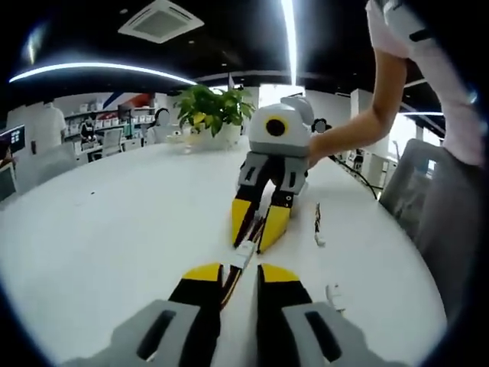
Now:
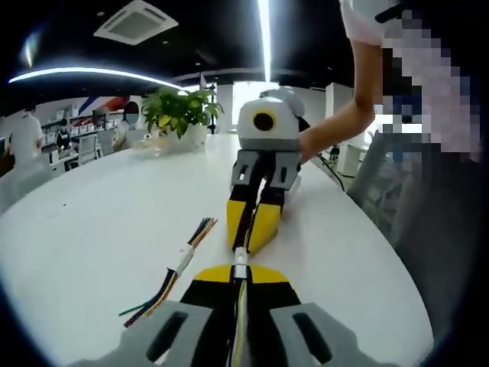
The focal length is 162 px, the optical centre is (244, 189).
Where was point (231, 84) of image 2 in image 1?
[257, 86]
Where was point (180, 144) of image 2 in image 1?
[212, 142]
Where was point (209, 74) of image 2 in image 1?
[236, 75]
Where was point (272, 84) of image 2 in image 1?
[298, 88]
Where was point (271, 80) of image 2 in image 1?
[297, 84]
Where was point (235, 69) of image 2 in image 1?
[261, 71]
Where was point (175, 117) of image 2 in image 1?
[210, 115]
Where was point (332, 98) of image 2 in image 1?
[357, 104]
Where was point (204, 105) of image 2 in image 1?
[238, 105]
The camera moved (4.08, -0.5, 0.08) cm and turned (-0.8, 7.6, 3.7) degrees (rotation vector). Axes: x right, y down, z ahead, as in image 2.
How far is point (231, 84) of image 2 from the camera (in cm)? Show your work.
Same point in image 1: (257, 86)
Lens distortion: too large to triangulate
Depth ≈ 451.6 cm
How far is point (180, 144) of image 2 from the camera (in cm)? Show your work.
Same point in image 1: (212, 142)
Lens distortion: too large to triangulate
Depth ≈ 62.5 cm
